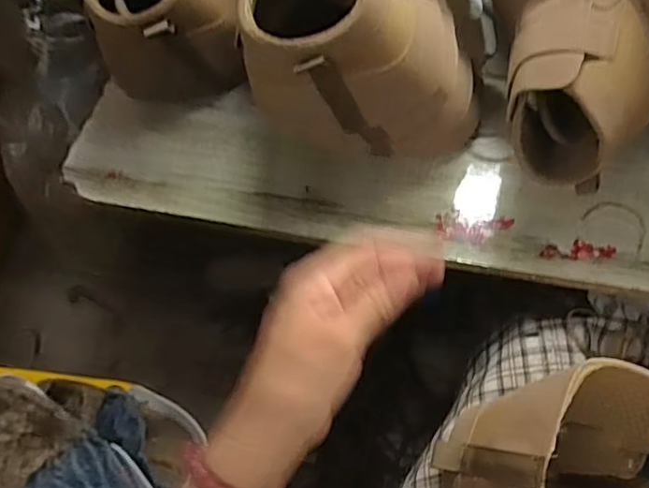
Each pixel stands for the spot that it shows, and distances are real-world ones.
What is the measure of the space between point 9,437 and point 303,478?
1.714 feet

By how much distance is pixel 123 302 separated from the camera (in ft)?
3.894

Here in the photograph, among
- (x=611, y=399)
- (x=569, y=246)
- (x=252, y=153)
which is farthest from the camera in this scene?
(x=252, y=153)

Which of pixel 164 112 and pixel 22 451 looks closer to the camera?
pixel 22 451

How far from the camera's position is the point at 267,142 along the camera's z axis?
24.73 inches

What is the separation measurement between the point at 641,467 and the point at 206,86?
1.795ft

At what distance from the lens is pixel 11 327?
1.375 metres

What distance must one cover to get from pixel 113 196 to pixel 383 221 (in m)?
0.262

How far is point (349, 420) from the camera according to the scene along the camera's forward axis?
0.988 meters

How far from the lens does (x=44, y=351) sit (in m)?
1.276

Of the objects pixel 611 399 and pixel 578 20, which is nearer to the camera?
pixel 611 399

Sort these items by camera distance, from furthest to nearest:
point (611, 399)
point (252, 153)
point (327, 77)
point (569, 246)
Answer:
1. point (252, 153)
2. point (569, 246)
3. point (327, 77)
4. point (611, 399)

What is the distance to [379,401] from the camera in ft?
3.290

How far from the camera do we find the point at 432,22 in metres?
0.474

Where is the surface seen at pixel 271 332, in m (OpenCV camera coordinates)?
(-0.023, 0.044, 0.290)

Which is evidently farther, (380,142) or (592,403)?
(380,142)

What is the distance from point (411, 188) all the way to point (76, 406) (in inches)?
16.66

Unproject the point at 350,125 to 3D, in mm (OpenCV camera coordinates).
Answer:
(26, -93, 487)

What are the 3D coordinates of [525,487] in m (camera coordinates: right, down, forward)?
(0.121, 0.148, 0.319)

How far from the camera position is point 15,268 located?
137.3 centimetres

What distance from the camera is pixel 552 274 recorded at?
0.489 meters

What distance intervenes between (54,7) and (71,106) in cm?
12.7

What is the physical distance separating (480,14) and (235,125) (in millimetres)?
276
